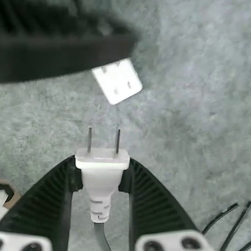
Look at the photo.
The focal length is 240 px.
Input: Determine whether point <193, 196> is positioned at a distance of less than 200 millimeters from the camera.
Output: No.
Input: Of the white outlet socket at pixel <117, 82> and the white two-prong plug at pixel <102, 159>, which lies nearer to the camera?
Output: It looks like the white two-prong plug is nearer.
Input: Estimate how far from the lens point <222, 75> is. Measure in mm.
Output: That's 217 millimeters.
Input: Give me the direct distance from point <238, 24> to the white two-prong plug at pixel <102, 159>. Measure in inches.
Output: Straight line: 6.6 inches.
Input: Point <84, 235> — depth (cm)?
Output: Estimated at 27.6 centimeters.
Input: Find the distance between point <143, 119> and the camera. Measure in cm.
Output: Approximately 22.7 centimeters.
